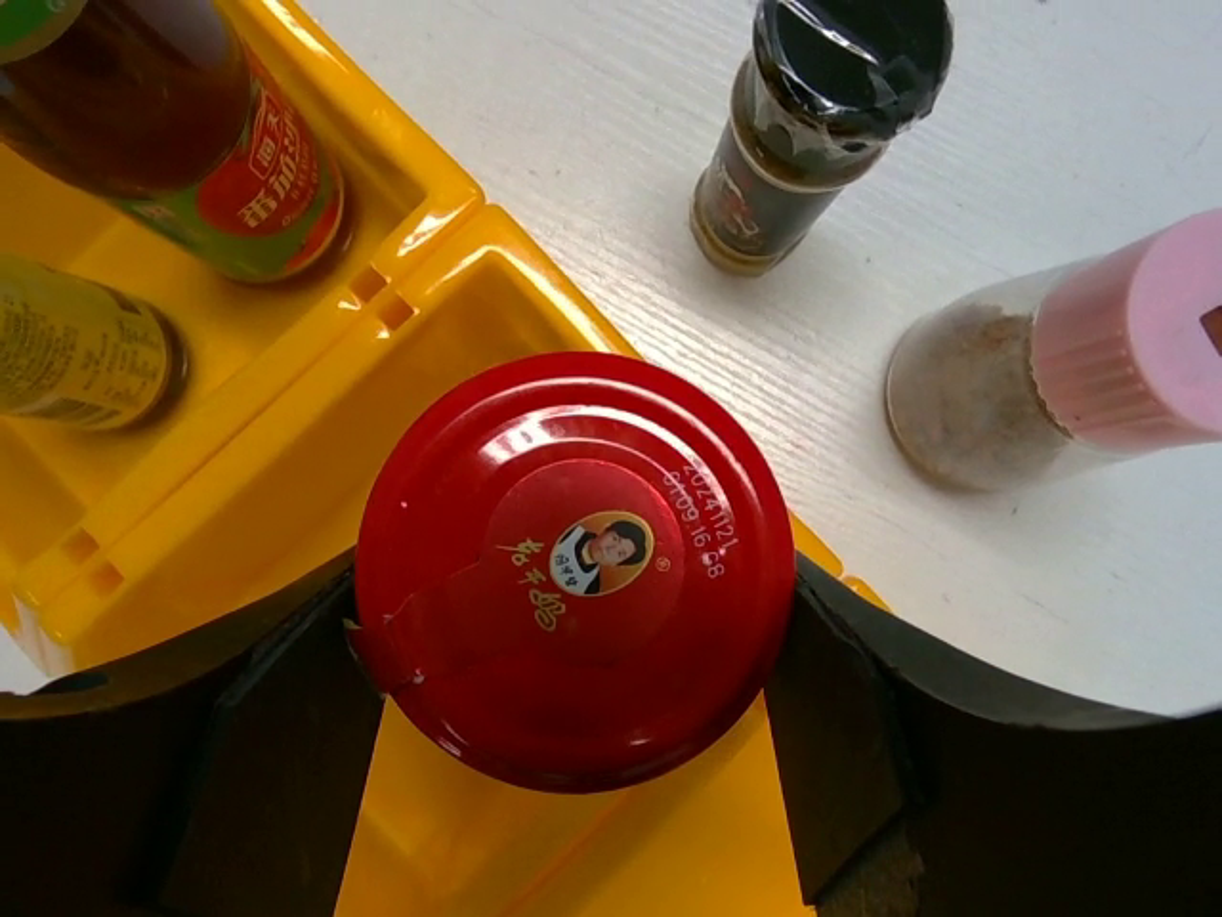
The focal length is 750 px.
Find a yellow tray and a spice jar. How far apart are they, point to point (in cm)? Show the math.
Yellow tray: at (138, 535), depth ~ 16.8 cm
Spice jar: at (1062, 371), depth ~ 16.6 cm
Gap across the image ~ 21.1 cm
Depth gap = 16.8 - 16.6 = 0.2 cm
Total distance = sqrt(gap across the image**2 + depth gap**2) = sqrt(21.1**2 + 0.2**2) = 21.1 cm
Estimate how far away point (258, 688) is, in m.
0.09
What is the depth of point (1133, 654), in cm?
25.0
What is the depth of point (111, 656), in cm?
18.3
